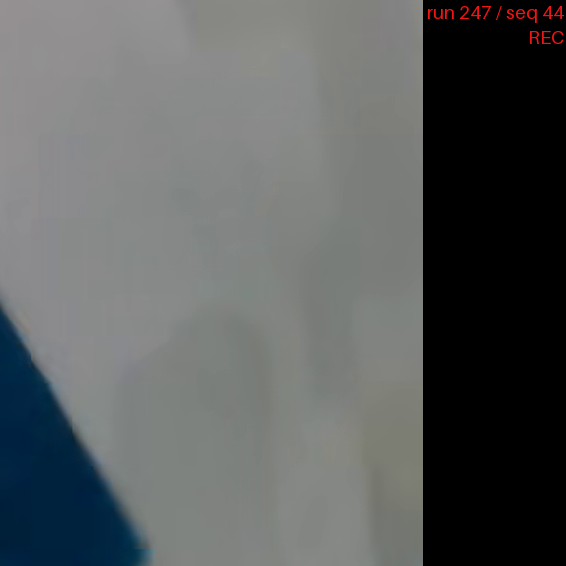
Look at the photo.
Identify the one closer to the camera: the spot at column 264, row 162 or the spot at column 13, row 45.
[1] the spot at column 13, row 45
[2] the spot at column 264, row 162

1

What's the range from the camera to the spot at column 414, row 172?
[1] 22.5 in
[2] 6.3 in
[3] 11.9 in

3

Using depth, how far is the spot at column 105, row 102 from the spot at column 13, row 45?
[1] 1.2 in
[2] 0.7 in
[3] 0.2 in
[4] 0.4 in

1

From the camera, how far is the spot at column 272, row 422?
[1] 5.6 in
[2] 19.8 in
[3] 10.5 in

3

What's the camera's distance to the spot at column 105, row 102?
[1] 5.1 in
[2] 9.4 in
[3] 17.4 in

2

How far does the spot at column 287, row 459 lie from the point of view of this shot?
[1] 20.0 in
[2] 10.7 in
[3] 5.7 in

2

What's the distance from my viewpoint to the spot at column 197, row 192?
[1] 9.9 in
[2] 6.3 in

1

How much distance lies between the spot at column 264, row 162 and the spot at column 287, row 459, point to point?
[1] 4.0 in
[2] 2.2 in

1

